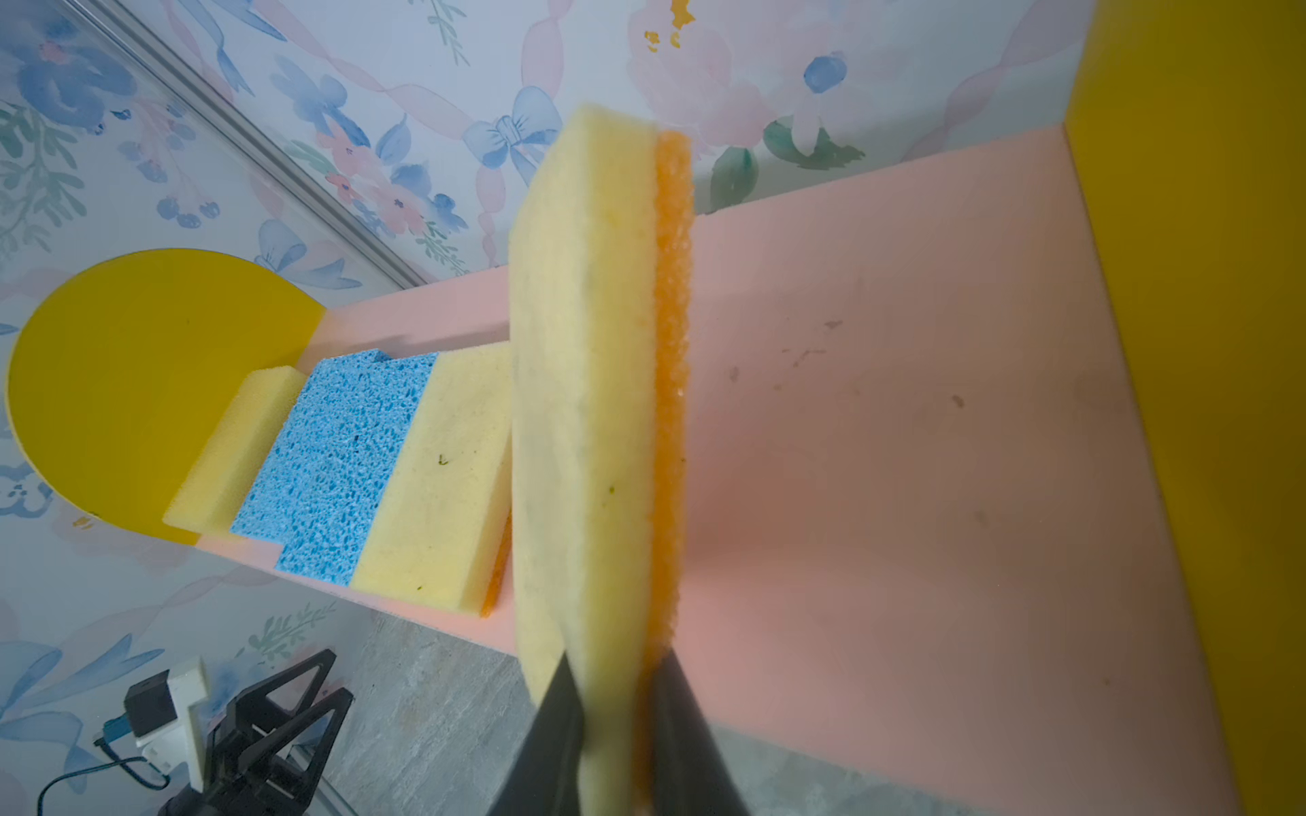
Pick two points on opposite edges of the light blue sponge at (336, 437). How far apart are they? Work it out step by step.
Physical size: about 13.2 cm
Edge pixels: (284, 571), (370, 351)
Size in pixels = sqrt((370 - 284)^2 + (571 - 351)^2) = 236 px
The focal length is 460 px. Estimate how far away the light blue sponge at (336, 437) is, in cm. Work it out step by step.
Distance from the camera = focal length * physical size / size in pixels = 460 * 13.2 / 236 = 25.7 cm
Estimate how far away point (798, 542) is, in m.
0.143
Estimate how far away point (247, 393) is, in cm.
34.1
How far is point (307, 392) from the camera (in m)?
0.323
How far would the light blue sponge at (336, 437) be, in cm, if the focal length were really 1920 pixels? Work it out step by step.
Distance from the camera = focal length * physical size / size in pixels = 1920 * 13.2 / 236 = 107.4 cm
